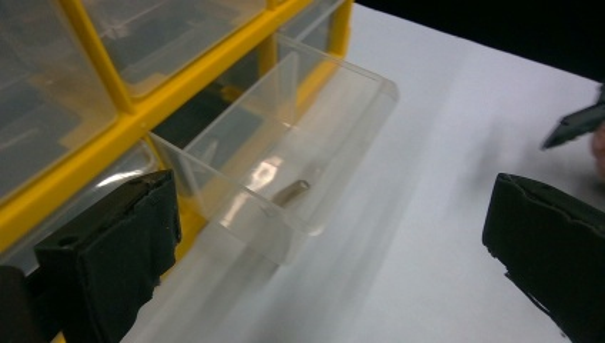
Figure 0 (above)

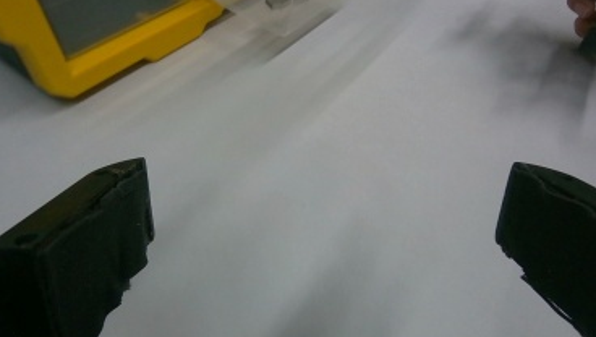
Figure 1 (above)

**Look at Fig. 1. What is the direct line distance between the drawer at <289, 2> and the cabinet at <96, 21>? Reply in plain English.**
The distance from the drawer at <289, 2> to the cabinet at <96, 21> is 12.8cm.

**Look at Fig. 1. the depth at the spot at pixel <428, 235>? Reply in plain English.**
In camera coordinates, the spot at pixel <428, 235> has a depth of 20.4cm.

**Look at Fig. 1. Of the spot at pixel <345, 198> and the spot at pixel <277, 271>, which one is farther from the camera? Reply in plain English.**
Comparing the spot at pixel <345, 198> and the spot at pixel <277, 271>, the more distant object is the spot at pixel <345, 198>.

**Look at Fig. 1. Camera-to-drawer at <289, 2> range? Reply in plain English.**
The range from the camera to the drawer at <289, 2> is 24.3cm.

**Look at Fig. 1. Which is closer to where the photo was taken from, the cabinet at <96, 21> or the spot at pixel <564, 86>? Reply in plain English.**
Comparing the cabinet at <96, 21> and the spot at pixel <564, 86>, the smaller distance from the camera belongs to the cabinet at <96, 21>.

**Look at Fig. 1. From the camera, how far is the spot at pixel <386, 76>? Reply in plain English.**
Judging by eye, the spot at pixel <386, 76> is 28.9cm from the camera.

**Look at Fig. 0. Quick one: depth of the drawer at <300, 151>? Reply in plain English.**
The depth of the drawer at <300, 151> is 29.2cm.

